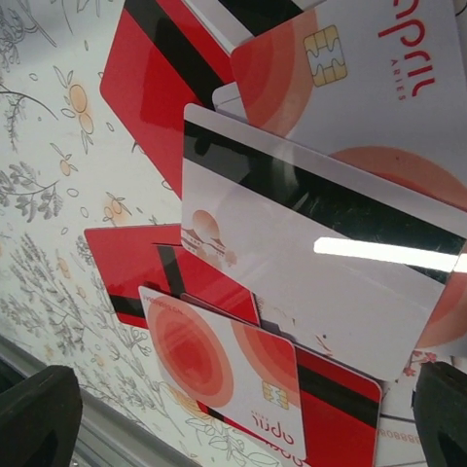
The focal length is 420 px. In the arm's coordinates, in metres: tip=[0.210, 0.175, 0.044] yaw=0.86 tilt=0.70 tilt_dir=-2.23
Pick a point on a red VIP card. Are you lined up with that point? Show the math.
Red VIP card: pixel (167, 60)
Spot straight below the gripper: (336, 308)
Error right in the image ≈ -0.063 m
Error up in the image ≈ 0.064 m
Image right, in the arm's axes = (cos(yaw), sin(yaw)) = (cos(0.86), sin(0.86)) = (0.652, 0.758)
Image up, in the arm's axes = (-sin(yaw), cos(yaw)) = (-0.758, 0.652)
Move = error right × image right + error up × image up = -0.063 × (0.652, 0.758) + 0.064 × (-0.758, 0.652) = (-0.090, -0.006) m
Target = tip + move = (0.210, 0.175) + (-0.090, -0.006) = (0.120, 0.169) m
Length of the move = √((-0.090)² + (-0.006)²) = 0.090 m
Lined up (within 0.02 m)? 0.090 ≥ 0.02, so no
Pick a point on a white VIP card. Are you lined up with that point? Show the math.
White VIP card: pixel (337, 243)
Spot straight below the gripper: (336, 308)
Error right in the image ≈ -0.001 m
Error up in the image ≈ 0.020 m
Image right, in the arm's axes = (cos(yaw), sin(yaw)) = (cos(0.86), sin(0.86)) = (0.652, 0.758)
Image up, in the arm's axes = (-sin(yaw), cos(yaw)) = (-0.758, 0.652)
Move = error right × image right + error up × image up = -0.001 × (0.652, 0.758) + 0.020 × (-0.758, 0.652) = (-0.016, 0.012) m
Target = tip + move = (0.210, 0.175) + (-0.016, 0.012) = (0.194, 0.187) m
Length of the move = √((-0.016)² + 0.012²) = 0.02000 m
Lined up (within 0.02 m)? 0.02000 ≥ 0.02, so no
